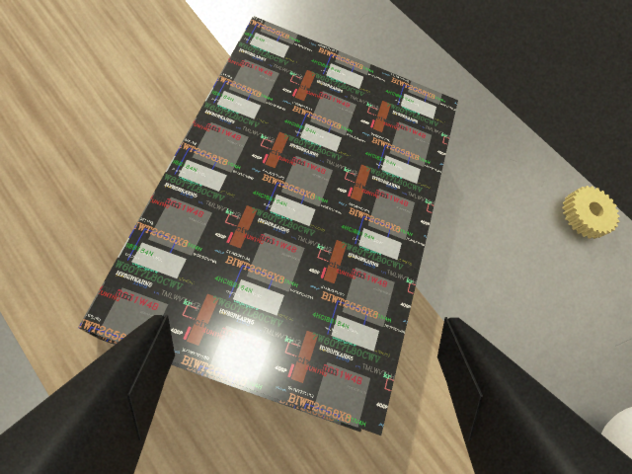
For this image, is the gear located at (591, 212) less than 200 mm away from the camera? Yes or no?

No

What's the distance to the book located at (289, 229) from the camera position in millimetres? Leave out the unit.

239

91 mm: is pixel (173, 259) farther than that from the camera? Yes or no?

Yes

Check whether pixel (210, 222) lies at a greater depth than pixel (153, 152). Yes or no?

No

what depth is pixel (234, 421) at
Answer in millimetres. Leave out the unit.

230

How distant is the book located at (289, 229) from the gear located at (591, 212) in millimetres? Leave out the unit.

235

